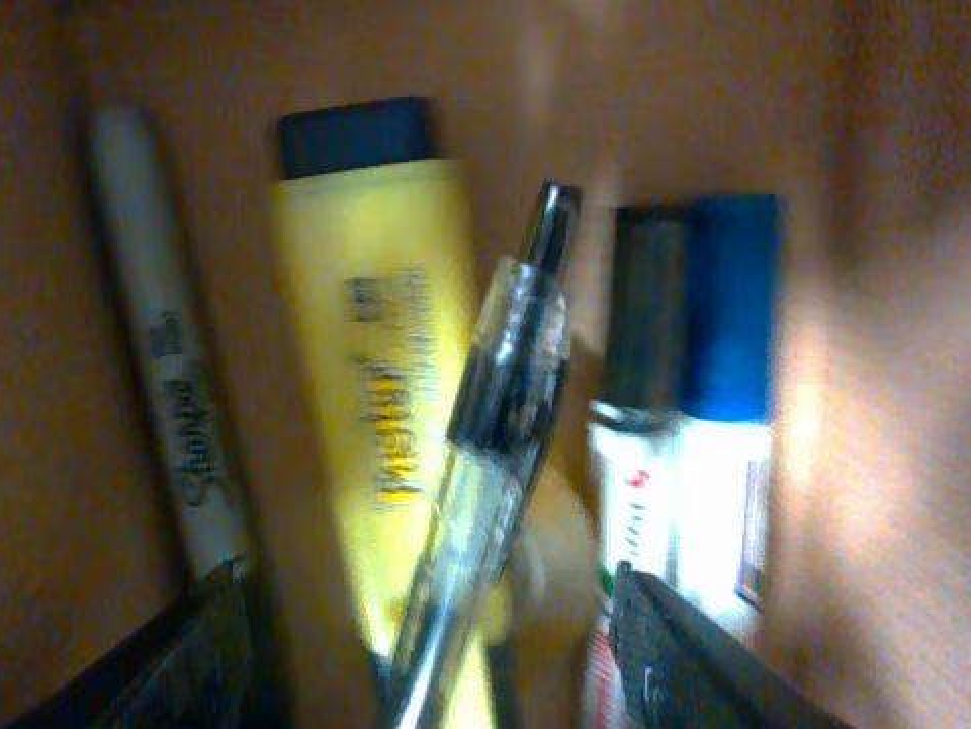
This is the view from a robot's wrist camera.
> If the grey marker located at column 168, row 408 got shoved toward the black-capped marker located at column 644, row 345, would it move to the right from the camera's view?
yes
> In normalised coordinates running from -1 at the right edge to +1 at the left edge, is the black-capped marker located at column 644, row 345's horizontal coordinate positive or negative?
negative
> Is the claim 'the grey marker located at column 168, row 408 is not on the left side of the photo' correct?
no
